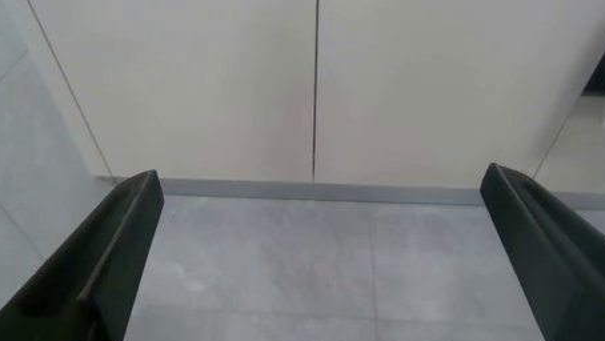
From where this photo was taken, how far away is the cabinet doors seen at (187,64)?

691 mm

Give the depth of the grey floor tiles seen at (307,288) relative to the camera.

848 mm

How much is the distance from point (536,141) to point (456,79)?

217 mm

Work out how far point (141,37) is from the camera's viewpoint.

660 mm

How far off is point (388,111) from whoever took this picture?

744 mm

